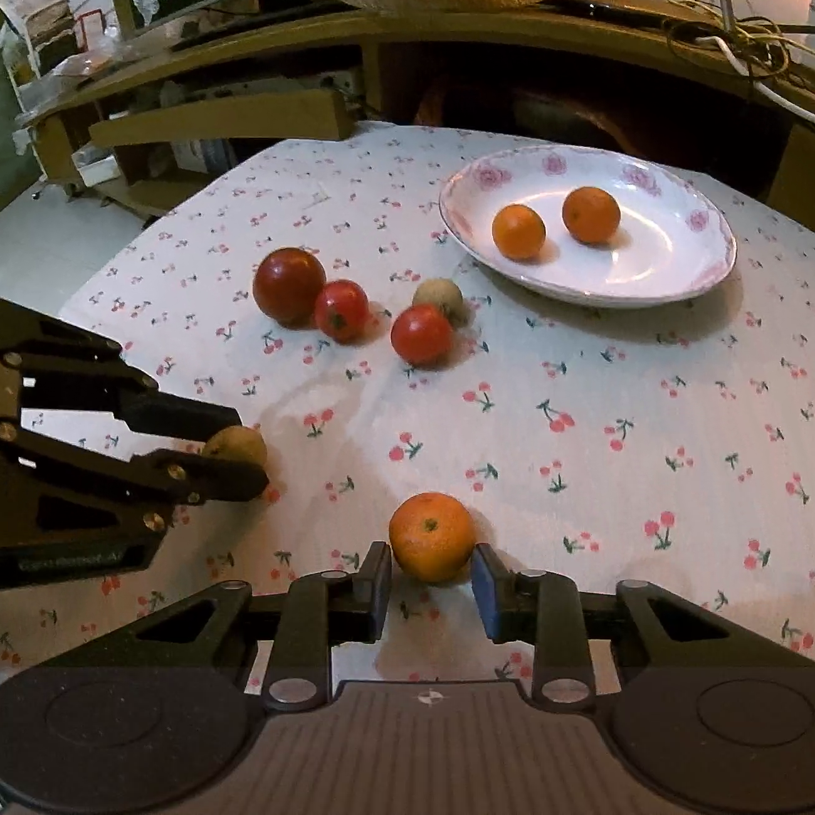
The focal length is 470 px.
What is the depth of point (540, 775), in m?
0.040
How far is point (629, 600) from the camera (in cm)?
7.9
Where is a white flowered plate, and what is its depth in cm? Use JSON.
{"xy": [671, 250], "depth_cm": 24.5}
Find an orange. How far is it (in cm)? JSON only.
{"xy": [431, 533], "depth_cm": 13.7}
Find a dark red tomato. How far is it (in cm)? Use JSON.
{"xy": [340, 306], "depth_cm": 21.8}
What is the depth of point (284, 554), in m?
0.174
